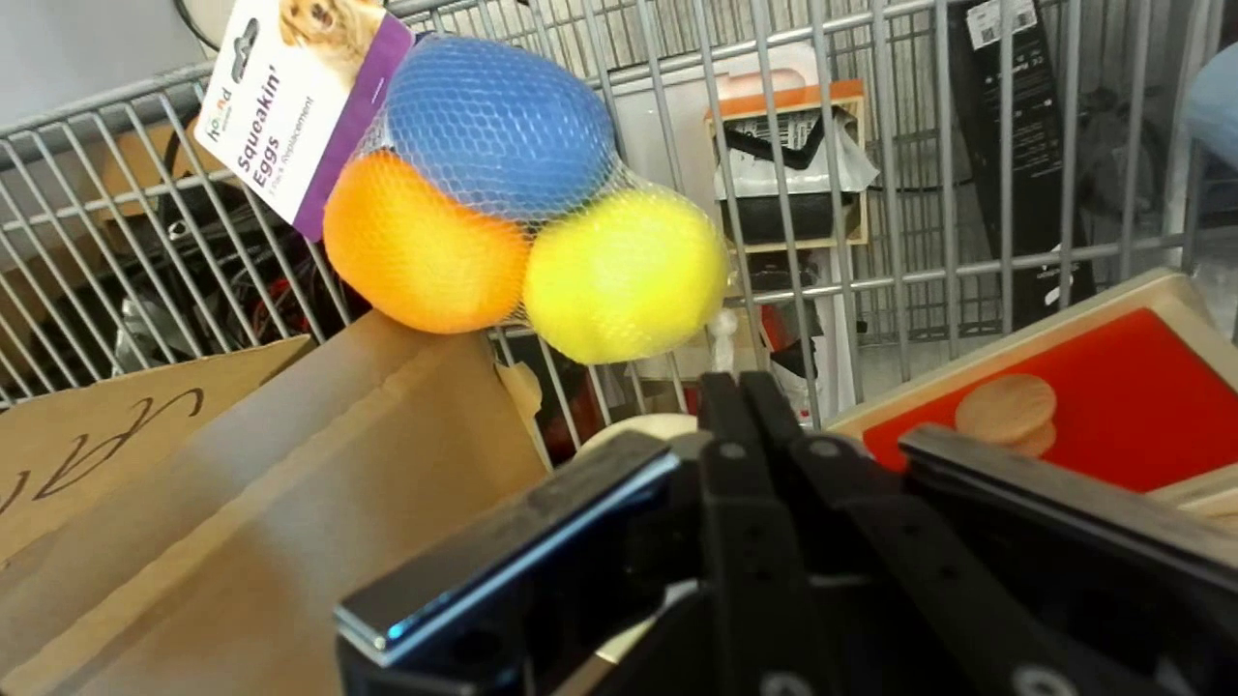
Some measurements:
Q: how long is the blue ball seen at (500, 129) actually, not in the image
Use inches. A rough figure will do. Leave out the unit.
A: 3
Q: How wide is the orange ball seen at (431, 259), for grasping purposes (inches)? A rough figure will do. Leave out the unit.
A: 3
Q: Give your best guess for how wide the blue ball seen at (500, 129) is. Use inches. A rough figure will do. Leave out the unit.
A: 2
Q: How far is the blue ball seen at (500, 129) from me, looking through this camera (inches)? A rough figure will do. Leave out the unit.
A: 9
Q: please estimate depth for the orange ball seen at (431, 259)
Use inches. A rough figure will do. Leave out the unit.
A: 10
